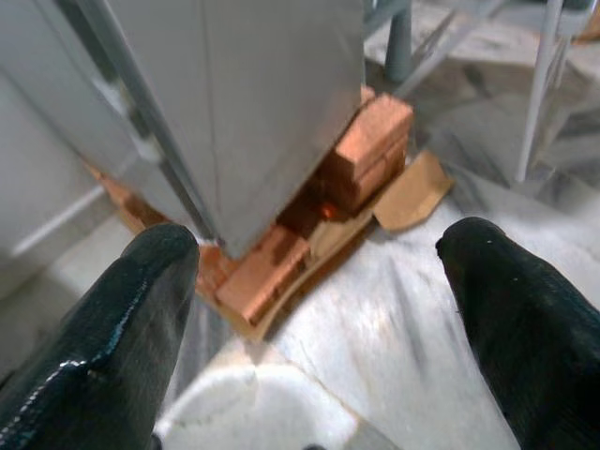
the point at (x=172, y=253) compared to the point at (x=134, y=98), nearer: the point at (x=172, y=253)
depth gap the point at (x=89, y=37) vs the point at (x=499, y=290): 25.8 cm
measured depth of the point at (x=328, y=235): 88.5 cm
depth at the point at (x=132, y=213): 79.6 cm
camera-to-point at (x=237, y=306) distance: 76.0 cm
